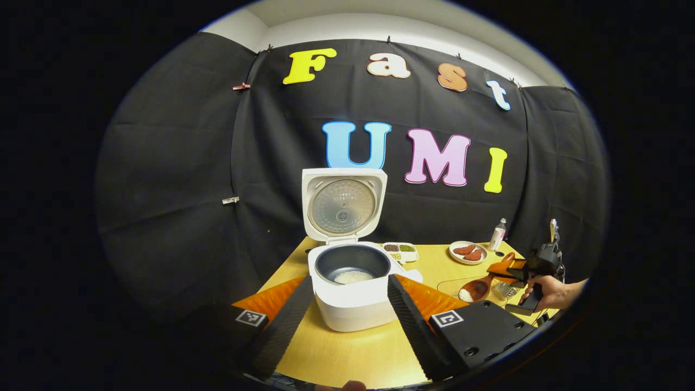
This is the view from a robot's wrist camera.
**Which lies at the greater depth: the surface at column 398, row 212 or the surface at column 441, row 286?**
The surface at column 398, row 212.

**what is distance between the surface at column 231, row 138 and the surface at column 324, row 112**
Approximately 0.522 meters.

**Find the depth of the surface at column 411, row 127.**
Approximately 0.753 meters.

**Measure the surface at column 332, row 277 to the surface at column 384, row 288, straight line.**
Approximately 0.235 meters.

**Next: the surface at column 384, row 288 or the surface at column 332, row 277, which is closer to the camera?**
The surface at column 384, row 288.

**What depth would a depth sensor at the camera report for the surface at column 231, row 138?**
Approximately 0.723 meters.

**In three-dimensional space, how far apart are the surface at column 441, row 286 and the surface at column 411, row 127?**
Approximately 0.793 meters.

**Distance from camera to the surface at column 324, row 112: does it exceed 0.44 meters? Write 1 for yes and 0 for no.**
1

